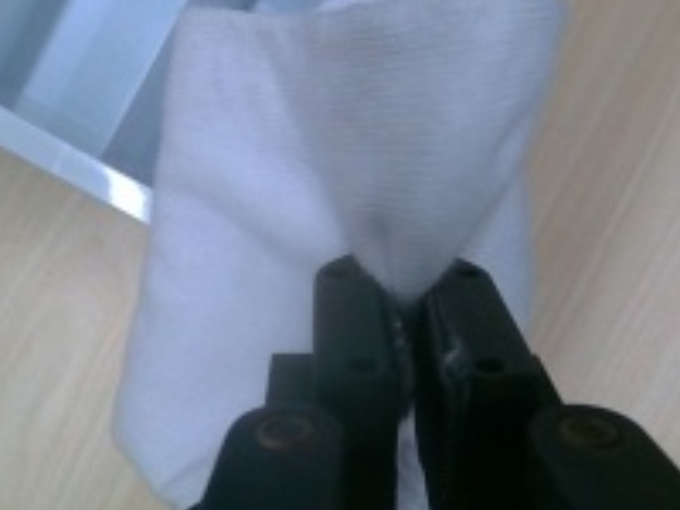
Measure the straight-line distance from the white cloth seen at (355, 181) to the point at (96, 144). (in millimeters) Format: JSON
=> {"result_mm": 157}
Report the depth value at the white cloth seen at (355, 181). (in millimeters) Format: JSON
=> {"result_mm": 115}
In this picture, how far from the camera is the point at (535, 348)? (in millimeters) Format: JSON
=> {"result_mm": 287}
